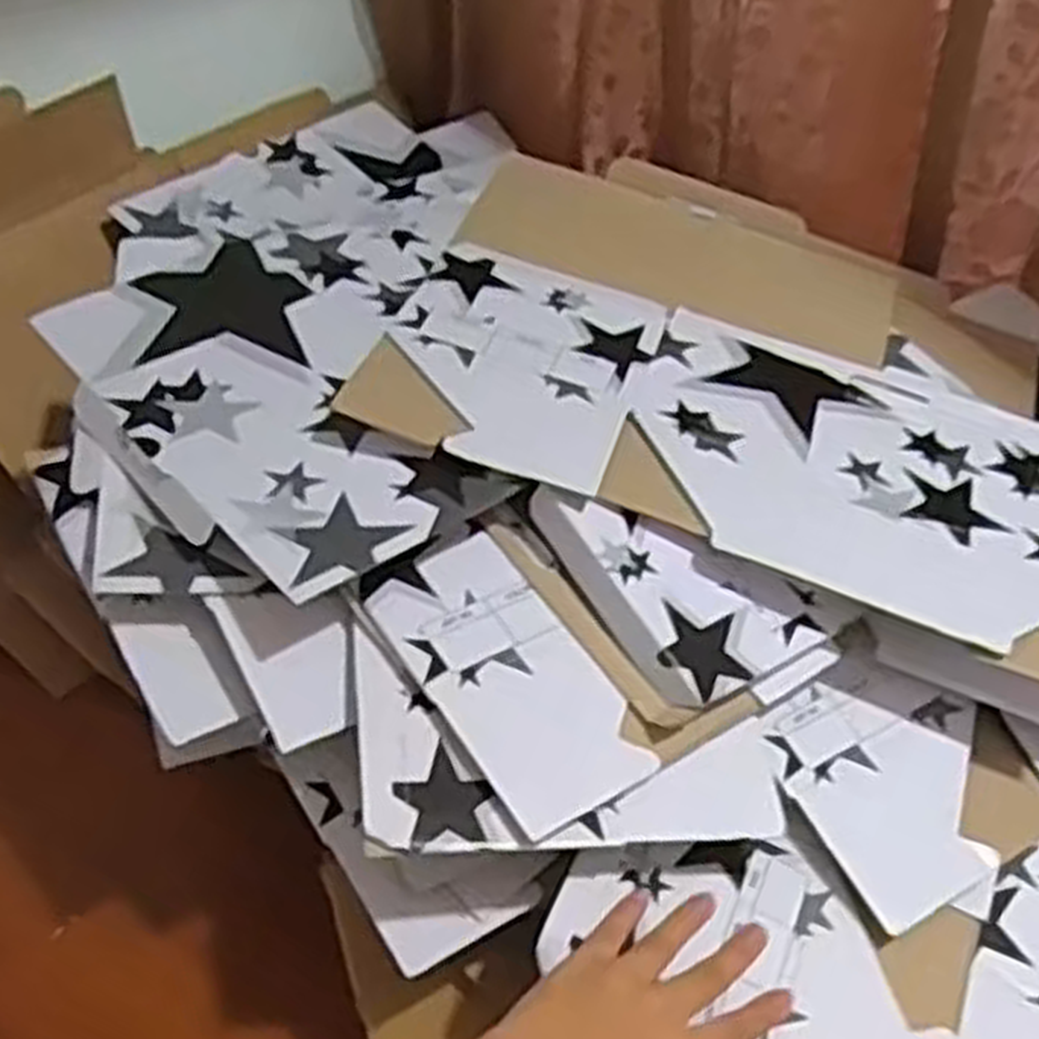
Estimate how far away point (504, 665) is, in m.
0.564
